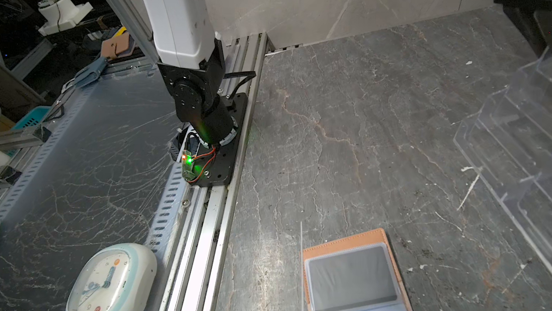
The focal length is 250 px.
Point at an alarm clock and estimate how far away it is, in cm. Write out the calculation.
Position in the image: (106, 302)
Edges: (77, 278), (146, 303)
Size in pixels = √((146 - 77)² + (303 - 278)²) = 73 px
Actual size ≈ 9.4 cm
Distance from the camera = focal length × actual size / size in pixels = 250 × 9.4 / 73 = 32.2 cm
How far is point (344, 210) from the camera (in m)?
0.324
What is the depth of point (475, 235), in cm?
27.4
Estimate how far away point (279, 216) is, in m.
0.340
